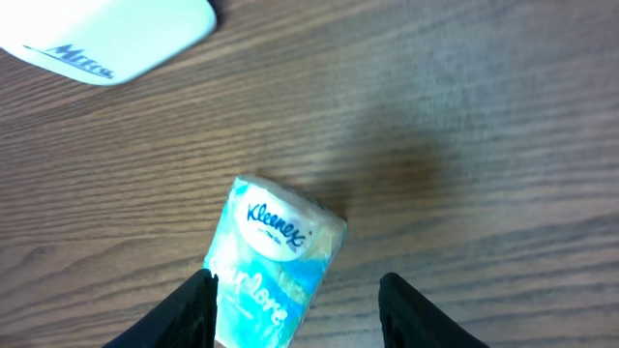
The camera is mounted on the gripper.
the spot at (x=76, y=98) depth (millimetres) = 197
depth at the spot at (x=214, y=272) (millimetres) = 139
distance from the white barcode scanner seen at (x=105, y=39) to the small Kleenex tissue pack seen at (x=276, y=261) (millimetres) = 129
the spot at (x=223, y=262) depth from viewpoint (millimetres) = 137
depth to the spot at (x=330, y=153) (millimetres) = 149
